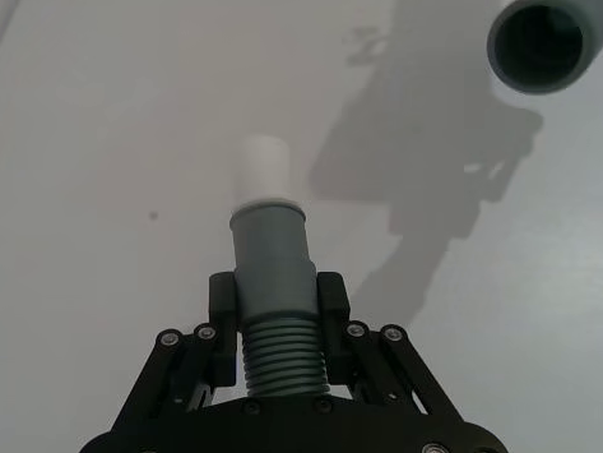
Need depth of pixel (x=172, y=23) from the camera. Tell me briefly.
The image puts pixel (x=172, y=23) at a depth of 372 millimetres.
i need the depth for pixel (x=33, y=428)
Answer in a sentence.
From the viewpoint of this photo, pixel (x=33, y=428) is 195 millimetres away.
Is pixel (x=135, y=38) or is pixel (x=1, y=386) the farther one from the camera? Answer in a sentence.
Between pixel (x=1, y=386) and pixel (x=135, y=38), the one that lies farther from the camera is pixel (x=135, y=38).
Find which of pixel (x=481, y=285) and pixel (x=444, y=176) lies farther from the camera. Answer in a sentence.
Ranking pixel (x=481, y=285) and pixel (x=444, y=176) by depth, the farther comes out as pixel (x=444, y=176).
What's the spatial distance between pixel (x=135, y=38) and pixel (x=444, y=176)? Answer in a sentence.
In the real scene, pixel (x=135, y=38) and pixel (x=444, y=176) are separated by 242 millimetres, point to point.
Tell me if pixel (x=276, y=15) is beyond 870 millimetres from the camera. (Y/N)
N
